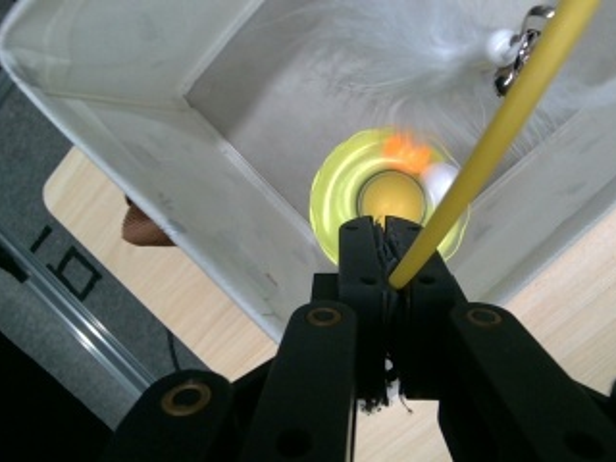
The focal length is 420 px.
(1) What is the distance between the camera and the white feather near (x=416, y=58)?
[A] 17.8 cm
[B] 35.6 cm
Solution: B
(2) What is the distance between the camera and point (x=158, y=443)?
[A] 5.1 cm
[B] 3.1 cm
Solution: A
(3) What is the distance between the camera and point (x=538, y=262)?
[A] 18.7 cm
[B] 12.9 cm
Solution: A
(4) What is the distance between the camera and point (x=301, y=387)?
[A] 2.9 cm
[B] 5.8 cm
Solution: B
